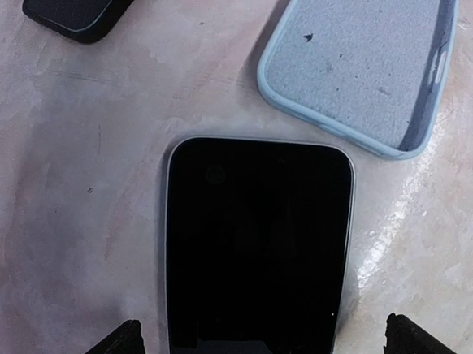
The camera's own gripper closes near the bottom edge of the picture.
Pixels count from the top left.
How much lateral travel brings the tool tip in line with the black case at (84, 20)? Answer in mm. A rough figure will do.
84 mm left

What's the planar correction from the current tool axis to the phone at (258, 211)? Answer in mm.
2 mm left, 35 mm up

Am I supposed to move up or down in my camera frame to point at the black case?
up

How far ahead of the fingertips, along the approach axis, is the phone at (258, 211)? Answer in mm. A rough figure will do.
30 mm

